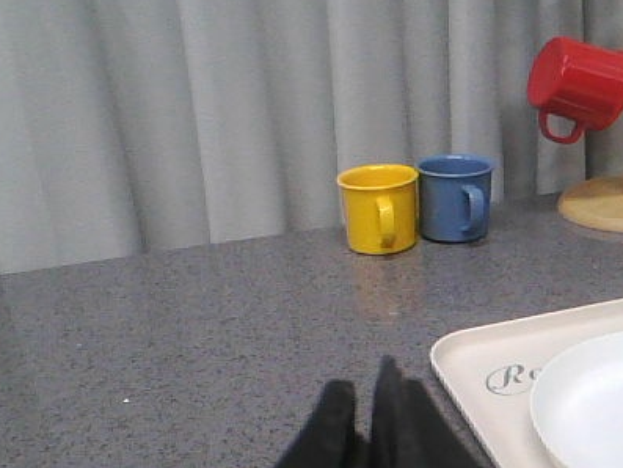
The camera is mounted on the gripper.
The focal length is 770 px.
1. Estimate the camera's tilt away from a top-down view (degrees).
71°.
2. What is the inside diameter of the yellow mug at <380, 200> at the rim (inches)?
2.6 inches.
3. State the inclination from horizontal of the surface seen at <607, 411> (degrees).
1°.
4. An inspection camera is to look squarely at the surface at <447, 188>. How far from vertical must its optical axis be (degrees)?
85°.
